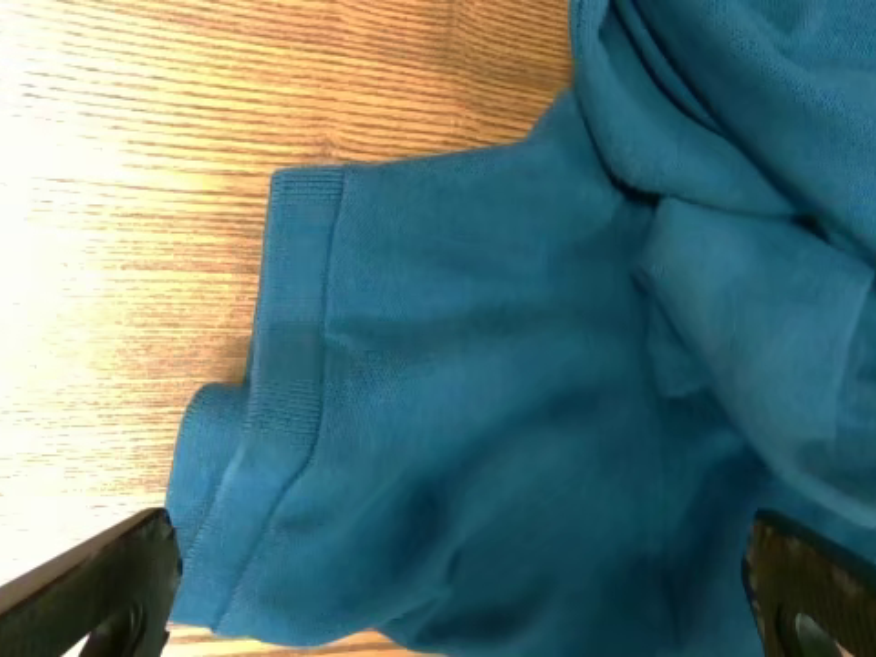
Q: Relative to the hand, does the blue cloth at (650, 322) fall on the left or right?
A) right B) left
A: A)
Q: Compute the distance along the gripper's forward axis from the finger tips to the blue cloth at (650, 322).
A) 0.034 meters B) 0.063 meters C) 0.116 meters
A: C)
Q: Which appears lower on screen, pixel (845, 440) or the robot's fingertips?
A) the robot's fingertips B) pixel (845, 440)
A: A)
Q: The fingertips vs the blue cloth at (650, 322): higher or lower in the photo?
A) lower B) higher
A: A)
